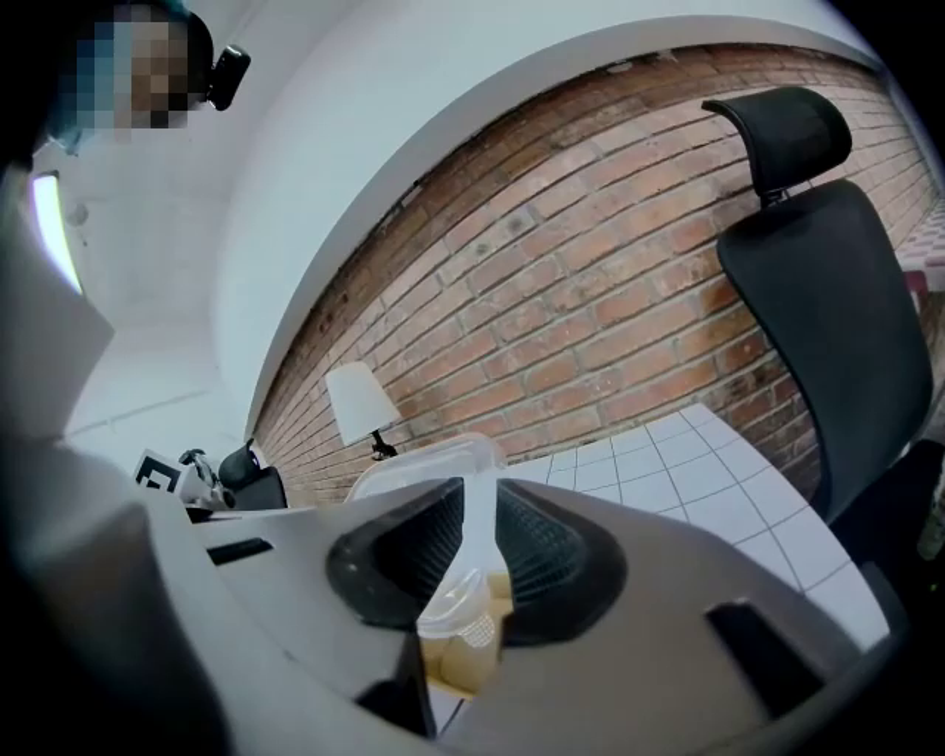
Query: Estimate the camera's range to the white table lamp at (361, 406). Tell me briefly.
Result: 19 inches.
